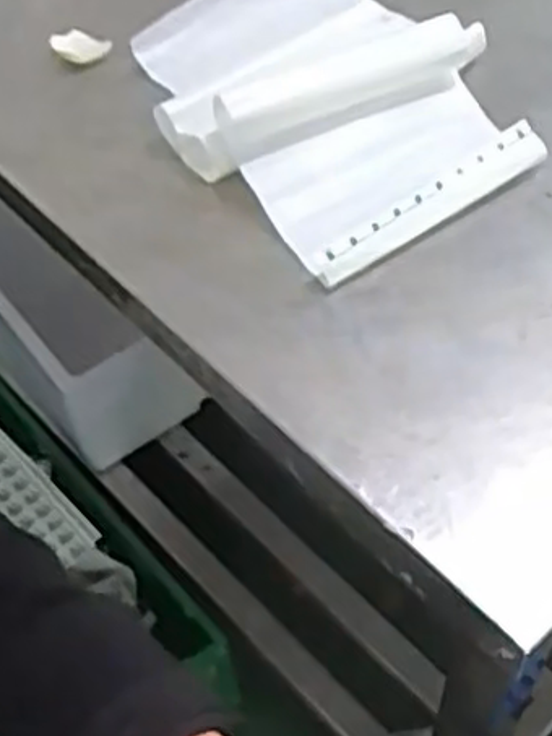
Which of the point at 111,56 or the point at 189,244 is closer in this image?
the point at 189,244

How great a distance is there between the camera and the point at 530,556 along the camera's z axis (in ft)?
1.986

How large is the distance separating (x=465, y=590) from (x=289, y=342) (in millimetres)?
214

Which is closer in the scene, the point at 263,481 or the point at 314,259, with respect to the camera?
the point at 314,259

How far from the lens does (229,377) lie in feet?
2.304

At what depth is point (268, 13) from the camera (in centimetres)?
91.1

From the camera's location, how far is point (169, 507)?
140.1cm

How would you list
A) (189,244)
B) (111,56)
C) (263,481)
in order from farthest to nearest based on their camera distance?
(263,481) > (111,56) > (189,244)

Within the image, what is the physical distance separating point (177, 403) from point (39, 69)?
1.561 ft

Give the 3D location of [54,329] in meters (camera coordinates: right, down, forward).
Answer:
(-0.274, -0.047, 1.330)

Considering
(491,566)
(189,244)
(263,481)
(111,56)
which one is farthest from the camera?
(263,481)

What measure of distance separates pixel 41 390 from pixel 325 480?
2.791ft

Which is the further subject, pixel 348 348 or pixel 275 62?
pixel 275 62

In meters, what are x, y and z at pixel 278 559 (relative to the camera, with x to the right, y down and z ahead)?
(0.004, 0.249, 1.335)

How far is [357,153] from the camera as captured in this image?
0.798m

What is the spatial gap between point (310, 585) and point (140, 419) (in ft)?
0.998

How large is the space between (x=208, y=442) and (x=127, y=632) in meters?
1.033

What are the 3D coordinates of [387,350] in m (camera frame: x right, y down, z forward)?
(0.077, -0.012, 0.710)

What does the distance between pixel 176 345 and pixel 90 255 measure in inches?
4.54

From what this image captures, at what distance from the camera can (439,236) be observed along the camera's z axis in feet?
2.515

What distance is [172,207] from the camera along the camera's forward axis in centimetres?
81.2

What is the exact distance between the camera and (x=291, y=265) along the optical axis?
2.542 feet

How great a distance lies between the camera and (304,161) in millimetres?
790
